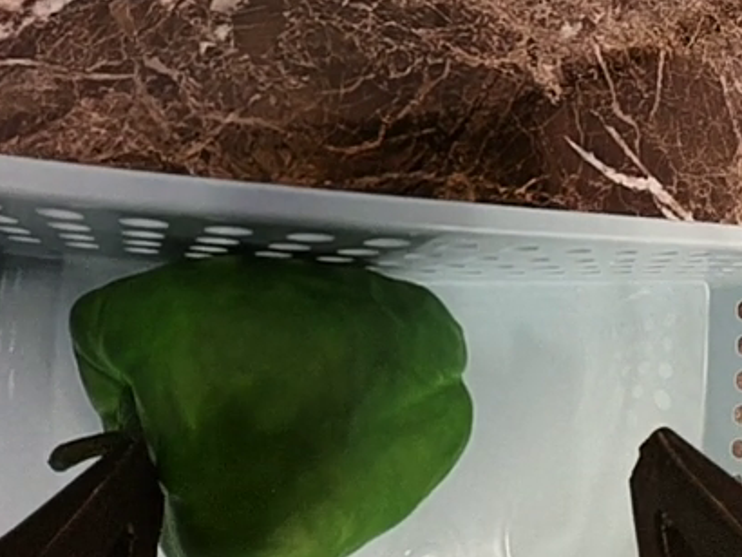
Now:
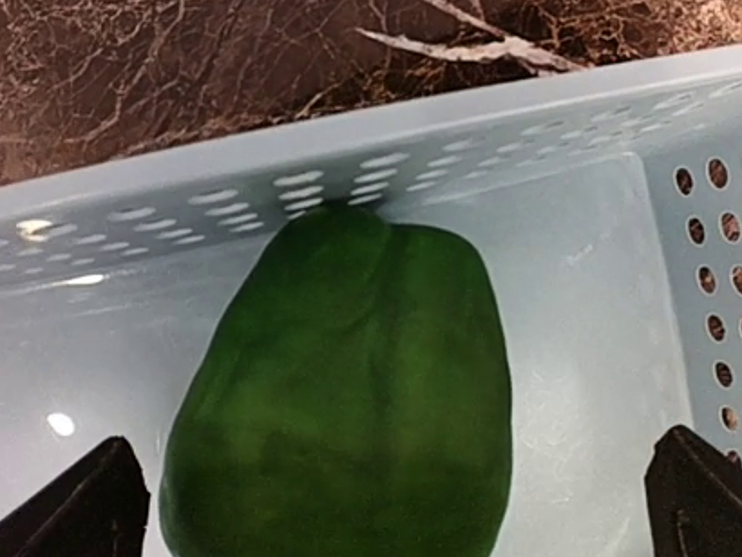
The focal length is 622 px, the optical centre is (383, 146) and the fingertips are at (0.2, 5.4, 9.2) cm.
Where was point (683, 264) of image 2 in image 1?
[724, 368]
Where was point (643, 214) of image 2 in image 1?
[702, 327]
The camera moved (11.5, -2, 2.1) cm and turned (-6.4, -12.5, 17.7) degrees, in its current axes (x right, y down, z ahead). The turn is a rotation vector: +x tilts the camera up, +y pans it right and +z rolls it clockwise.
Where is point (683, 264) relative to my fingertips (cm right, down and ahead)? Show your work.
Same point in image 1: (724, 368)
Lens distortion: too large to triangulate
Estimated depth ~ 16.8 cm
Right of the camera ~ 8.9 cm
Down from the camera ~ 3.5 cm
From the fingertips = (right, down, depth) - fingertips = (8.9, 3.5, 16.8) - (0.2, 5.4, 9.2) = (8.7, -1.9, 7.6) cm
Between the fingers? no
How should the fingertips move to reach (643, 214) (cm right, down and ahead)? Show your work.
Same point in image 1: (702, 327)
Lens distortion: too large to triangulate
Estimated depth ~ 18.0 cm
Right of the camera ~ 8.0 cm
Down from the camera ~ 2.1 cm
From the fingertips = (right, down, depth) - fingertips = (8.0, 2.1, 18.0) - (0.2, 5.4, 9.2) = (7.8, -3.3, 8.8) cm
Between the fingers? no
